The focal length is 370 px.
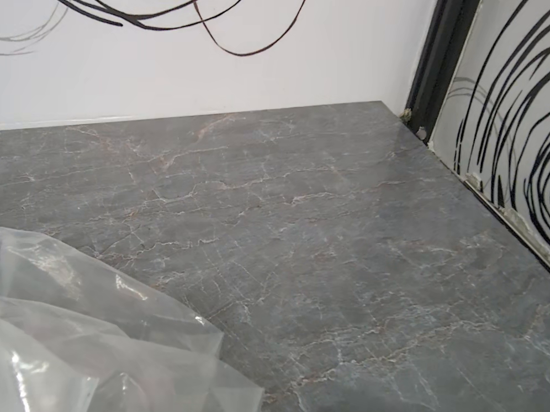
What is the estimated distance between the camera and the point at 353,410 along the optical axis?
19.6 cm

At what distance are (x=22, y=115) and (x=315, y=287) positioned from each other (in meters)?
0.40

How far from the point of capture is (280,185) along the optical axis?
357 mm

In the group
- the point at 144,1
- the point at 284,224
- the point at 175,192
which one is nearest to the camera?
the point at 284,224

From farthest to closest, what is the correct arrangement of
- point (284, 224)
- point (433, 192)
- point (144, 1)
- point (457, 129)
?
point (457, 129), point (144, 1), point (433, 192), point (284, 224)

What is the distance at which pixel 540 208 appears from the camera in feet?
1.24

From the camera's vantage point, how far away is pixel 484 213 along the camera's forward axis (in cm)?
34.1

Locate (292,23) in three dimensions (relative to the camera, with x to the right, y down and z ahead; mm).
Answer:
(14, -187, 445)

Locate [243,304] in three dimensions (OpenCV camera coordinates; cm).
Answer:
(-2.2, 6.3, 24.5)

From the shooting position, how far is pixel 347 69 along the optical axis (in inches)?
19.08

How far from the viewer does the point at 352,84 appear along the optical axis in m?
0.50

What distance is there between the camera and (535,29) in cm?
38.6

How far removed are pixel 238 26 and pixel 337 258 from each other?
0.28 metres

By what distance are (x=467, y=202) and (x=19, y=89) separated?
1.585 feet

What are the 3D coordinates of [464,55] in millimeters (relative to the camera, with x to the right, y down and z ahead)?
(206, -154, 477)

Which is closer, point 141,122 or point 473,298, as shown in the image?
point 473,298

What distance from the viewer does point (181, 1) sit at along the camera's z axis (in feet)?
1.34

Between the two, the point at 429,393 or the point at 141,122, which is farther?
the point at 141,122

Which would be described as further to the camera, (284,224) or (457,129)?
(457,129)

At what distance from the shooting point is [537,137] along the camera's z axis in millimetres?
382

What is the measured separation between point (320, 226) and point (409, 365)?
0.406 ft

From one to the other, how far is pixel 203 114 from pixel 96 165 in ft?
0.50

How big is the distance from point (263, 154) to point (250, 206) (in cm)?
8.7
